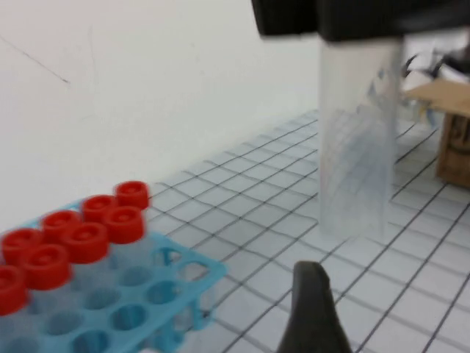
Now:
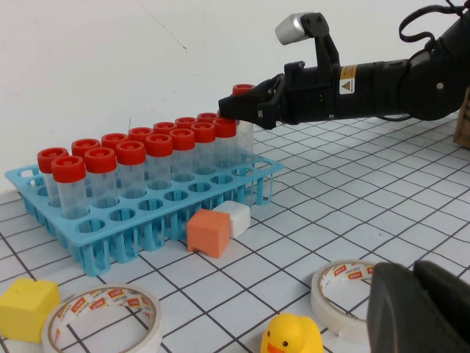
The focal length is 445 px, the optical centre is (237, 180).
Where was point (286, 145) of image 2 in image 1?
[228, 200]
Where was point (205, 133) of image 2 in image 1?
[89, 246]
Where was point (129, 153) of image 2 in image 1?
out of view
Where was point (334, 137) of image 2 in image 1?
[287, 181]
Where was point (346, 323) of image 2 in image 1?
out of view
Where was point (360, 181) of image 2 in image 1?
[335, 258]
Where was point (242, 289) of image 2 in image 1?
out of view
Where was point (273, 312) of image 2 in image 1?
out of view
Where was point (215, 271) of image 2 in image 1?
out of view
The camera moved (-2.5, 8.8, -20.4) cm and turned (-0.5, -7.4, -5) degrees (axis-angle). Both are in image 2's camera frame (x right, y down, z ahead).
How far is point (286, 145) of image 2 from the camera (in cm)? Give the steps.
Same point in image 1: (228, 200)
Lens distortion: small
With the camera's turn undone = (228, 200) rotated by (0.5, 7.4, 5) degrees = (284, 198)
Disparity in y = 198 − 145 = 53 px
Pixels from centre = 198 − 180 = 18 px
Depth = (focal length × move down − pixels from centre × move ahead) / disparity = (445 × 8.8 − 18 × (-20.4)) / 53 = (3916 − (-367.2)) / 53 = 4283.2 / 53 = 80.8 cm
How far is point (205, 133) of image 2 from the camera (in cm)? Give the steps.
Same point in image 1: (89, 246)
Lens distortion: small
With the camera's turn undone = (89, 246) rotated by (0.5, 7.4, 5) degrees = (146, 230)
Disparity in y = 230 − 133 = 97 px
Pixels from centre = 230 − 180 = 50 px
Depth = (focal length × move down − pixels from centre × move ahead) / disparity = (445 × 8.8 − 50 × (-20.4)) / 97 = (3916 − (-1020)) / 97 = 4936 / 97 = 50.9 cm
